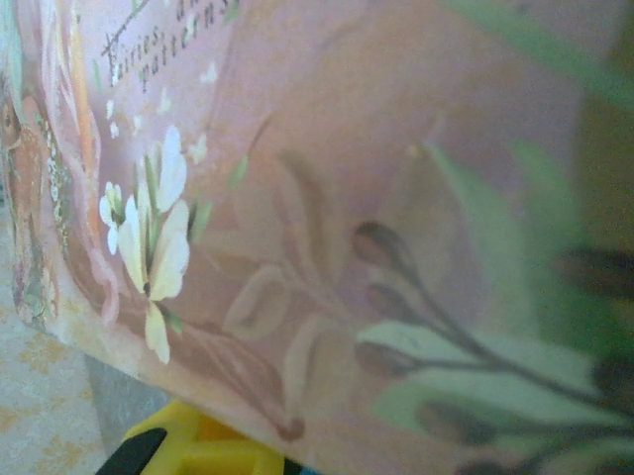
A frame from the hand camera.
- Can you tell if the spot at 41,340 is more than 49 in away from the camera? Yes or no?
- No.
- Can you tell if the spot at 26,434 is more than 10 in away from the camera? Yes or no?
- Yes.
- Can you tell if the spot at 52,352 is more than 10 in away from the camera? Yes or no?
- Yes.
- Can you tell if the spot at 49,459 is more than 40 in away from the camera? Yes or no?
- No.
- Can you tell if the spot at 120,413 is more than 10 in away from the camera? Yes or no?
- Yes.
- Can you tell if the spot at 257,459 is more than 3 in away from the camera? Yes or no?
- No.
